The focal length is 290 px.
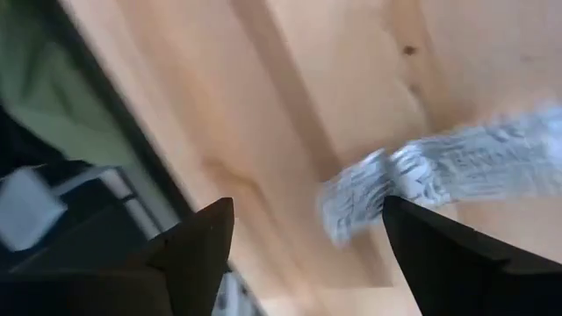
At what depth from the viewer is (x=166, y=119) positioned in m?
0.14

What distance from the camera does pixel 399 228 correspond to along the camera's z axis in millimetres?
93

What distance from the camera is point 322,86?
10.5 cm

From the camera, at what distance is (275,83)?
112mm

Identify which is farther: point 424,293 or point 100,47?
point 100,47

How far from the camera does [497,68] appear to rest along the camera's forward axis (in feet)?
0.27

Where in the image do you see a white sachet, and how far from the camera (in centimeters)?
(430, 171), 9.8 centimeters

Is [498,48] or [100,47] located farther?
[100,47]

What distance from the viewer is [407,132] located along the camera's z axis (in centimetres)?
10.0

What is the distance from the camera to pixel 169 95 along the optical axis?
13.7 cm

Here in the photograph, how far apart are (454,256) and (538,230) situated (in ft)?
0.18

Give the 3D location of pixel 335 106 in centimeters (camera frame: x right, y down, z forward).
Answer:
(1.9, -1.9, 10.6)

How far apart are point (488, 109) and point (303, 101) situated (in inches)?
2.41

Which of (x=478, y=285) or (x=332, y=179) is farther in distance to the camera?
(x=332, y=179)

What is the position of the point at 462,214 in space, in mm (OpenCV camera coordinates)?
(65, 21, 105)

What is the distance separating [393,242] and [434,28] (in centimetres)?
7.0

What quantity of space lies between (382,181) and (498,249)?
4.3 centimetres

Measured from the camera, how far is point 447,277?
71 millimetres
